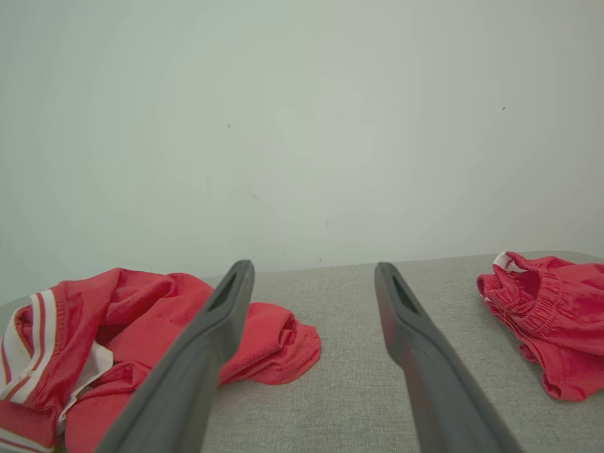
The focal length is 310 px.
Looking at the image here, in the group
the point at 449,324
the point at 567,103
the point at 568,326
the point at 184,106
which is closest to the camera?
the point at 568,326

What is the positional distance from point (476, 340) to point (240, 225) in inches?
23.46

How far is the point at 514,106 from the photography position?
0.586m

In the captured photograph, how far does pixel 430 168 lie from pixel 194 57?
0.546 meters

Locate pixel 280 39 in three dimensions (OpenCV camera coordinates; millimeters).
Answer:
(-43, -370, 643)

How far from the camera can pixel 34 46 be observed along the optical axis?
0.731m

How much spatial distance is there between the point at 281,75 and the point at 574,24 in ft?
1.792

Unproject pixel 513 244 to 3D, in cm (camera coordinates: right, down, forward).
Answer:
(46.5, 3.9, 65.3)

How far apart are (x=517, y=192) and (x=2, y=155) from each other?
124.7 centimetres

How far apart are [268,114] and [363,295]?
464mm

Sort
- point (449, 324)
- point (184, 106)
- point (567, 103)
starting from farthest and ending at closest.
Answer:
point (184, 106) > point (567, 103) > point (449, 324)

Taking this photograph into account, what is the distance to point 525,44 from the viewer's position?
1.831 ft

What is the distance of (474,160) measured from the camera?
0.624 metres

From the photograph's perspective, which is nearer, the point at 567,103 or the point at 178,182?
the point at 567,103

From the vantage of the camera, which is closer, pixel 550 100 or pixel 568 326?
pixel 568 326

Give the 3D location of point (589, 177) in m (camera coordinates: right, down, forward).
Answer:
(0.580, -0.101, 0.590)

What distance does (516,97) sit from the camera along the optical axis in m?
0.582

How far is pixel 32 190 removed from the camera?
0.846m

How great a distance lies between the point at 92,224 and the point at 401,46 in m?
0.851

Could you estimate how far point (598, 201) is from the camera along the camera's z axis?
598mm

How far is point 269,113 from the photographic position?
2.243ft

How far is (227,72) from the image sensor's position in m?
0.679

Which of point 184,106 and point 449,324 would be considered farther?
point 184,106
